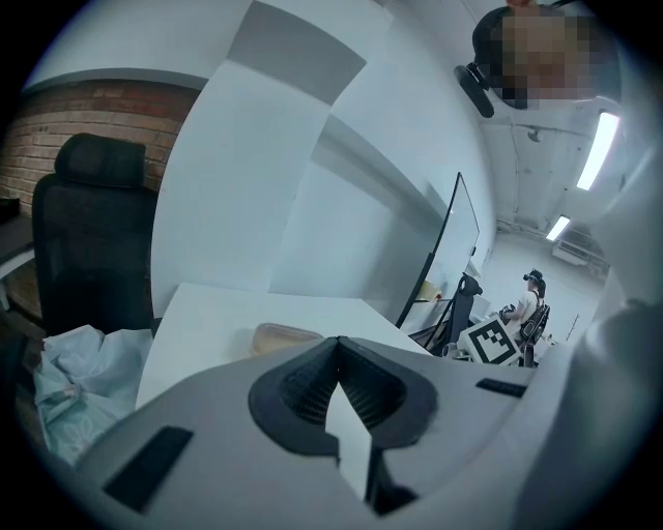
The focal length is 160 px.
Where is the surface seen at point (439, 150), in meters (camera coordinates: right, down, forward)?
(0.748, -0.793, 0.832)

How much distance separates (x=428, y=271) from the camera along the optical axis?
85.3cm

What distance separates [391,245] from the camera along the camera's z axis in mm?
1087

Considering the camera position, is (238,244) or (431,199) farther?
(431,199)

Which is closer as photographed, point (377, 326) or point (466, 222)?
point (377, 326)

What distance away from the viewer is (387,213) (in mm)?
962

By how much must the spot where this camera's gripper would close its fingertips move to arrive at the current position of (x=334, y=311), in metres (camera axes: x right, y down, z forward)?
(-0.005, 0.140, 0.503)

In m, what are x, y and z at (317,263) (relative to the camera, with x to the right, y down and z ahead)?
(-0.084, 0.002, 0.826)

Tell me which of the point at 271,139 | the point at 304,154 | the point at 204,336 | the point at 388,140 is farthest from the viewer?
the point at 388,140

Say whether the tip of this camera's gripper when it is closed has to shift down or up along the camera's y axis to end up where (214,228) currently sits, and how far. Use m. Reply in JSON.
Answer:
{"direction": "up", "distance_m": 0.156}

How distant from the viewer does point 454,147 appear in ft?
3.027

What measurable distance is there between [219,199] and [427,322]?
291.4 centimetres

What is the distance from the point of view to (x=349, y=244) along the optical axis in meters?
0.891

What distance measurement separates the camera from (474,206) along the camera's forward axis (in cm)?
148.3

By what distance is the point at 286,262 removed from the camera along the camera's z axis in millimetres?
733

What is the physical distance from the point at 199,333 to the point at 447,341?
1.420 m

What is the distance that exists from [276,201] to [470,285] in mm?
1460

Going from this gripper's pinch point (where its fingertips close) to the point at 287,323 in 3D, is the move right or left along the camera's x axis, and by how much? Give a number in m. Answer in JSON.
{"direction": "left", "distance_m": 0.142}

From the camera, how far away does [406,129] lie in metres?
0.634

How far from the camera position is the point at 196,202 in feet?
1.113

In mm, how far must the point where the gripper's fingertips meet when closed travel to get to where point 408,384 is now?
65

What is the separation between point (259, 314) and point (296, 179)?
16.96 inches

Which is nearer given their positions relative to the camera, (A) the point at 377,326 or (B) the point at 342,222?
(A) the point at 377,326

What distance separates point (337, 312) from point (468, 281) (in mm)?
1120

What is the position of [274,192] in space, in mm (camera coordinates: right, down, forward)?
(-183, -220, 442)

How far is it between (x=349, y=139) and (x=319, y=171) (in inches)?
7.87

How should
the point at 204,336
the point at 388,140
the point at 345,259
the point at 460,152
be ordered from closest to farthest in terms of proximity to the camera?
1. the point at 204,336
2. the point at 388,140
3. the point at 345,259
4. the point at 460,152
